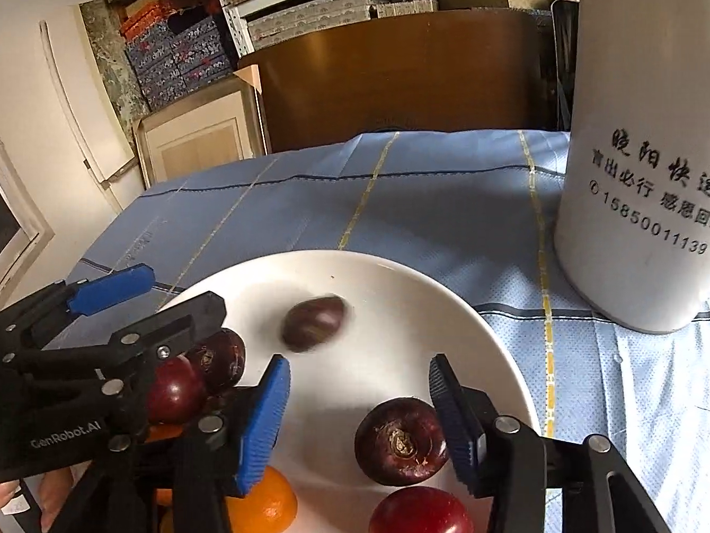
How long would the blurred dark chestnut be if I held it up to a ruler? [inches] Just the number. 1.7
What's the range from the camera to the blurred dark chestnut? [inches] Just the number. 7.0
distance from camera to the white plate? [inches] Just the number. 6.9
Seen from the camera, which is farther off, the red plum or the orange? orange
